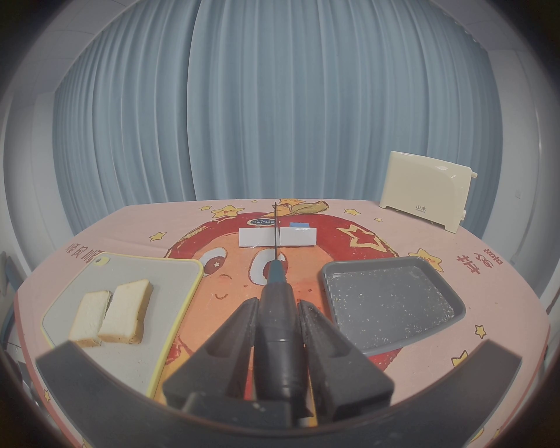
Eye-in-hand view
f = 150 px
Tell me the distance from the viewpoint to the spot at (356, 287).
14.2cm.
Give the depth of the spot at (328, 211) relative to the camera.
35.9cm.
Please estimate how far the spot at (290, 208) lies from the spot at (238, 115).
78.1cm.
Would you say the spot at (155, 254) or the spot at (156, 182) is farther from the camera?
The spot at (156, 182).
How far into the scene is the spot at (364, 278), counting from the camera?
15.2cm.
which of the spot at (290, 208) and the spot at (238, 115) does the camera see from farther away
The spot at (238, 115).
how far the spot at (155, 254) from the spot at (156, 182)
108.5cm.
